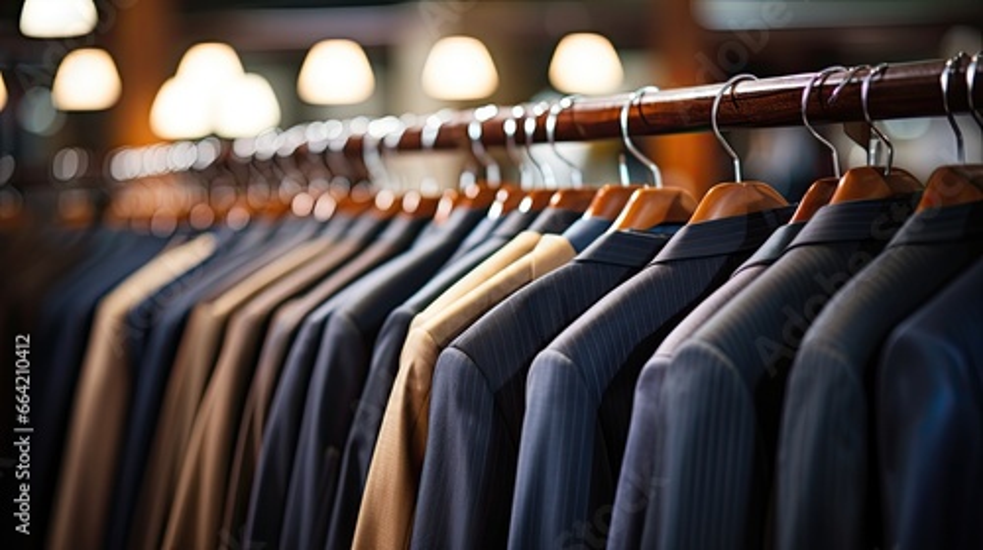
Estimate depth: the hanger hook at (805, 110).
1.73 m
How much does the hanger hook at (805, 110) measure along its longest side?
0.09 m
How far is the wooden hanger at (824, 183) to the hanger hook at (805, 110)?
0.08 m
